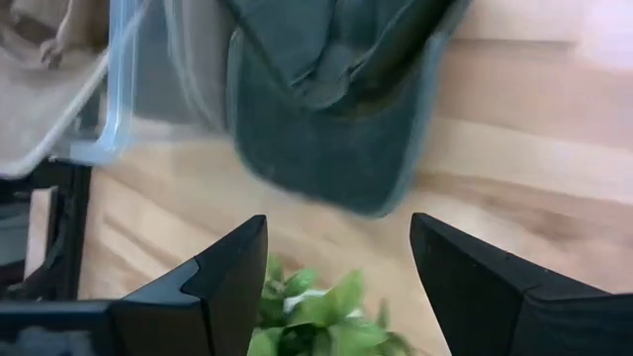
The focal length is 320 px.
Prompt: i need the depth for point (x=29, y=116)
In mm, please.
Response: 232

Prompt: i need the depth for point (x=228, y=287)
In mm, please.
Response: 70

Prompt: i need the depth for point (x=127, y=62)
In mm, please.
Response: 185

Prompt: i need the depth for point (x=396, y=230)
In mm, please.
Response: 255

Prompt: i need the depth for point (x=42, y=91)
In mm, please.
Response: 237

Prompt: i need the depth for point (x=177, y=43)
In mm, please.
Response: 222

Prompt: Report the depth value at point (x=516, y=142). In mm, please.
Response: 212

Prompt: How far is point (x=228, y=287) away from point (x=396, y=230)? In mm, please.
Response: 204

